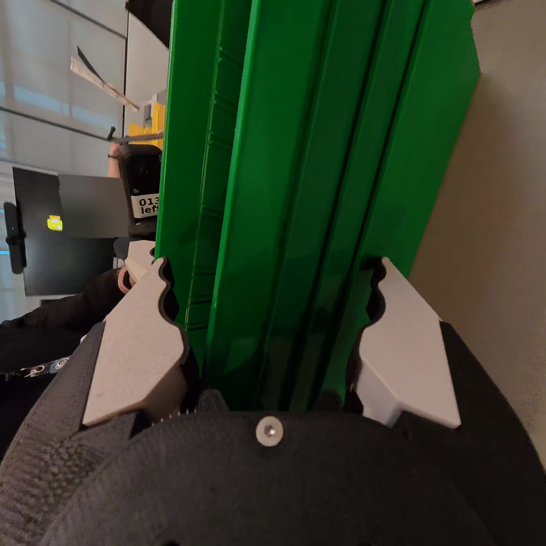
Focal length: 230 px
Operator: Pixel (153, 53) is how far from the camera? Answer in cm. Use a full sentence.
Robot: Pixel (153, 53) has a depth from the camera of 383 centimeters.
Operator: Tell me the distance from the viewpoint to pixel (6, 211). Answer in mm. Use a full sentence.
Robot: The range from the camera to pixel (6, 211) is 2653 millimeters.
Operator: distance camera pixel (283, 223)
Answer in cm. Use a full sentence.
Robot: Pixel (283, 223) is at a depth of 10 centimeters.
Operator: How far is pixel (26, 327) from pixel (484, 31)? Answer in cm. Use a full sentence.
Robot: Going straight from pixel (26, 327) to pixel (484, 31) covers 64 centimeters.
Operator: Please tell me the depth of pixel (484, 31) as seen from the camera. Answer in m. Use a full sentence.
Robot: The camera sees pixel (484, 31) at a depth of 0.16 meters.
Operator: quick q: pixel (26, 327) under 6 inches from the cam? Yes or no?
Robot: no
